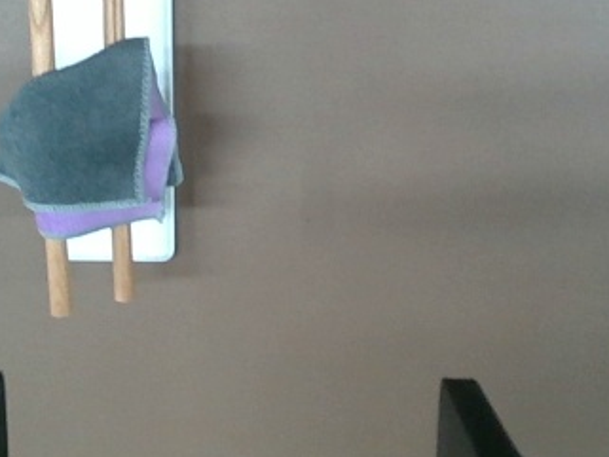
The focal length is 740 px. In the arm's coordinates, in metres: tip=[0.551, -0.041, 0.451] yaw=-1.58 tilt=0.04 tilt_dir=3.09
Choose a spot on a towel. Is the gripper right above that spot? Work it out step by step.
Towel: pixel (86, 133)
Where the gripper would land: (260, 147)
Offset right in the picture ≈ -0.106 m
Offset up in the picture ≈ 0.031 m
Picture right, in the arm's axes = (cos(yaw), sin(yaw)) = (cos(-1.58), sin(-1.58)) = (-0.009, -1.000)
Picture up, in the arm's axes = (-sin(yaw), cos(yaw)) = (1.000, -0.009)
Move = offset right · picture right + offset up · picture up = -0.106 · (-0.009, -1.000) + 0.031 · (1.000, -0.009) = (0.032, 0.106) m
Goal = tip + move = (0.551, -0.041) + (0.032, 0.106) = (0.583, 0.065) m
Length of the move = √(0.032² + 0.106²) = 0.111 m
Lined up (within 0.02 m)? 0.111 ≥ 0.02, so no
